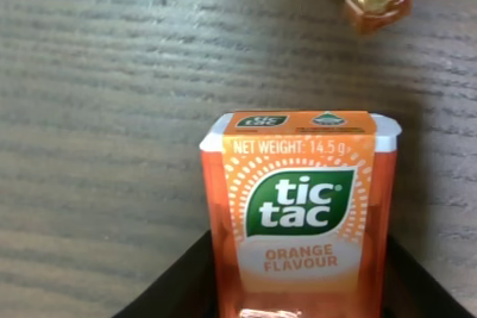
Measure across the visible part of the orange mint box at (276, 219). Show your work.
Real size: about 3.3 cm
Edges: (211, 219), (388, 219)
Size in pixels = 388 - 211 = 177 px
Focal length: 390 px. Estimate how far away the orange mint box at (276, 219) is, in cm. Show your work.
Distance = focal length * real size / size in pixels = 390 * 3.3 / 177 = 7.3 cm
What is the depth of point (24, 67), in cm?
8.2
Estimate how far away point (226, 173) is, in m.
0.068
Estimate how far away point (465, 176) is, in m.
0.088
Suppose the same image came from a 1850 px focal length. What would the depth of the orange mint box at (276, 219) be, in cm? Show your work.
Distance = focal length * real size / size in pixels = 1850 * 3.3 / 177 = 34.5 cm
